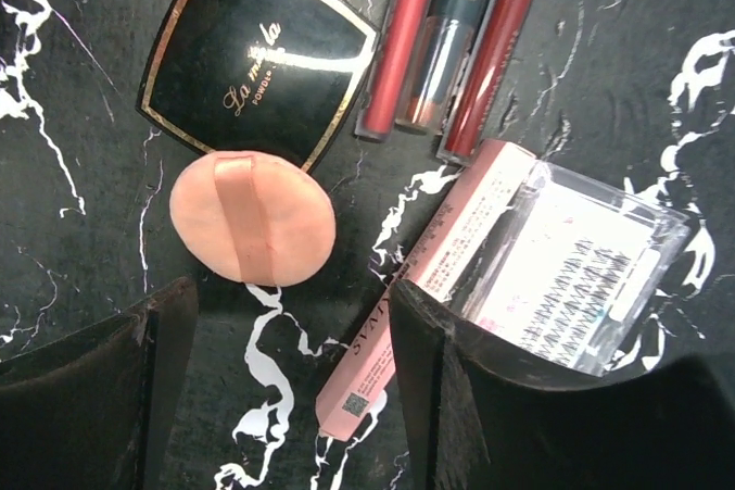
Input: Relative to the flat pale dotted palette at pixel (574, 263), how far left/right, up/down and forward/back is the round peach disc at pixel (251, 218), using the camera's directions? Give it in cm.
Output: left by 12.6, up by 1.7 and back by 3.2
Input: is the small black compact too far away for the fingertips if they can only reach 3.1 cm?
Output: yes
